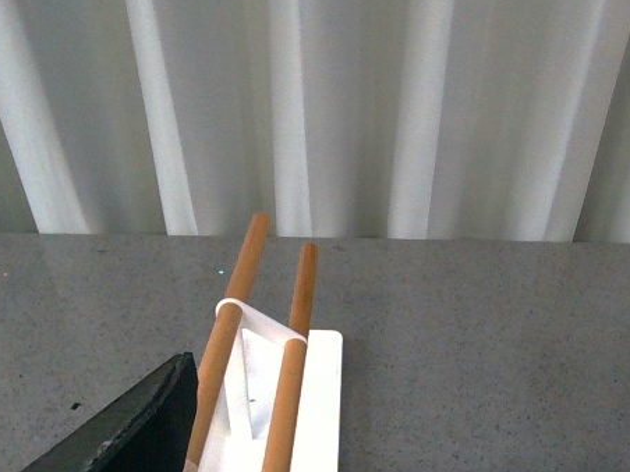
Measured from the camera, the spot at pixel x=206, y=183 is 67.4 cm away.
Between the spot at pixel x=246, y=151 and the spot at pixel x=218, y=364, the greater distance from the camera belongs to the spot at pixel x=246, y=151.
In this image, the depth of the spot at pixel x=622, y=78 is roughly 60.5 cm.
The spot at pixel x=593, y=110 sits 60.0 cm from the camera.
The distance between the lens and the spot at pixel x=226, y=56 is 61.6 cm.
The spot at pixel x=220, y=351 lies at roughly 30.9 cm from the camera.
